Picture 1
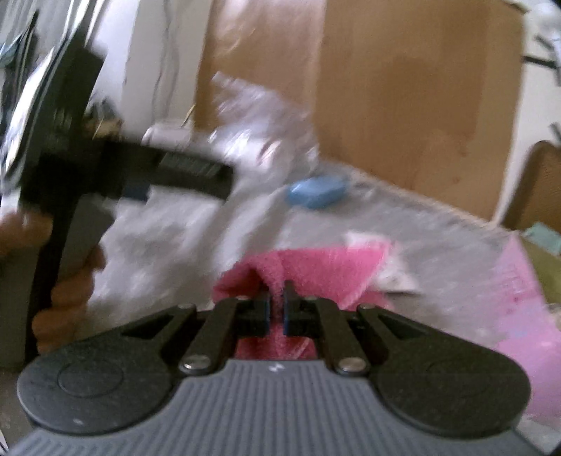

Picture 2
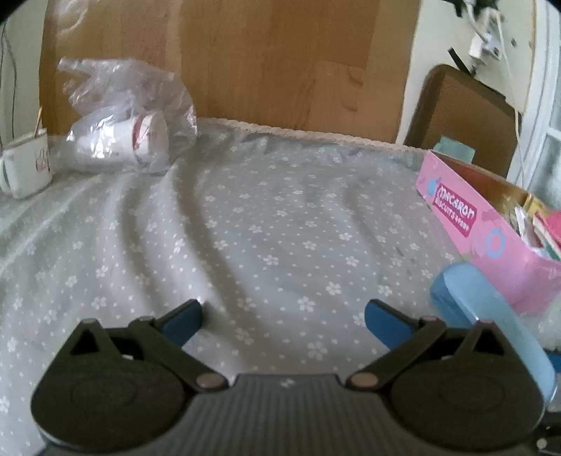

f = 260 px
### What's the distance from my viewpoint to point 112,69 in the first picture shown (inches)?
Approx. 22 in

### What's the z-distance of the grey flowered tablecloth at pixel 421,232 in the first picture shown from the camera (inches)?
Approx. 16 in

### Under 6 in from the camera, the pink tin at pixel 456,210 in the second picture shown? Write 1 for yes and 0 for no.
0

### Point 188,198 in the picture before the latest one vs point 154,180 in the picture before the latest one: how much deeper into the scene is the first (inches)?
Approx. 8 in

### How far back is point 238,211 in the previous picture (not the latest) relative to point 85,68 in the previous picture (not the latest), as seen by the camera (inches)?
Approx. 9 in

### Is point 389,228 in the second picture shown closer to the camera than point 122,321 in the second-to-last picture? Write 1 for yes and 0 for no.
0

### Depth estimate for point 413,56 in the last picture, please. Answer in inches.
Approx. 14 in

